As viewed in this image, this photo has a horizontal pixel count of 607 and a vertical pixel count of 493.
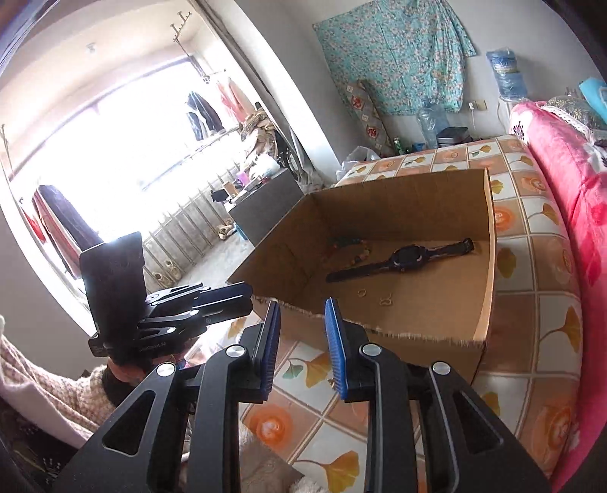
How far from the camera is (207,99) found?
6.688 ft

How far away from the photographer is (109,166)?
1719mm

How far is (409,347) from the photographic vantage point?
0.449 ft

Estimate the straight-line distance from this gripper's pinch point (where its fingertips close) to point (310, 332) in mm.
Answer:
122

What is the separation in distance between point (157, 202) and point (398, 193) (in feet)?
8.340

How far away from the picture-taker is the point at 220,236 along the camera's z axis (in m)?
2.506

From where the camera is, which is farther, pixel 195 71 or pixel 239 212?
pixel 195 71

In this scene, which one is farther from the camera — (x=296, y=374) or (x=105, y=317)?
(x=296, y=374)

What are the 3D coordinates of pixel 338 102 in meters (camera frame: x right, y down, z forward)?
(0.346, -1.375, 1.836)

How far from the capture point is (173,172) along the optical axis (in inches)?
87.71

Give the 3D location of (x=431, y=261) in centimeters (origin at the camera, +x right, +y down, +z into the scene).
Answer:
(18.3, 1.5, 29.4)

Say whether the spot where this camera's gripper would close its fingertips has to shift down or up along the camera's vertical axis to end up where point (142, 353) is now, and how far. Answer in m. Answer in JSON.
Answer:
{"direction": "down", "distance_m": 0.042}

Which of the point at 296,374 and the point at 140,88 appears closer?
the point at 296,374

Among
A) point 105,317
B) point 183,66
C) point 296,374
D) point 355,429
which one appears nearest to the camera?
point 105,317

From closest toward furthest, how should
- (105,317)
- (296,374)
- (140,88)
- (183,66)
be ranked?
(105,317) < (296,374) < (140,88) < (183,66)

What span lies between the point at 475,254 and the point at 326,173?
188.9 cm

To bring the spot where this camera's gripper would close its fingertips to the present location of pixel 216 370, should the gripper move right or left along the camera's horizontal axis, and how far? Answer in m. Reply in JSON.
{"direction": "left", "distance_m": 0.029}

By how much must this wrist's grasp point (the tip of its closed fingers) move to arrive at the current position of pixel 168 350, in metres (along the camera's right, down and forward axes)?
(-0.099, 0.037, 0.012)

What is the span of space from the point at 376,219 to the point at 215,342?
1.197 ft

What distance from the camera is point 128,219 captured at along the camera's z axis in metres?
1.939

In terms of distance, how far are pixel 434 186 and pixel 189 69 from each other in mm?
3292

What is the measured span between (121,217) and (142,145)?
2.676 feet

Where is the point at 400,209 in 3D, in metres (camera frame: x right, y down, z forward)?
(0.148, -0.062, 0.323)

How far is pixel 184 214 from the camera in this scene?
2.367 m

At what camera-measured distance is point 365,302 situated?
306 millimetres

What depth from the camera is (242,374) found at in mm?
70

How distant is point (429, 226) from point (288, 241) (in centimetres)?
22.4
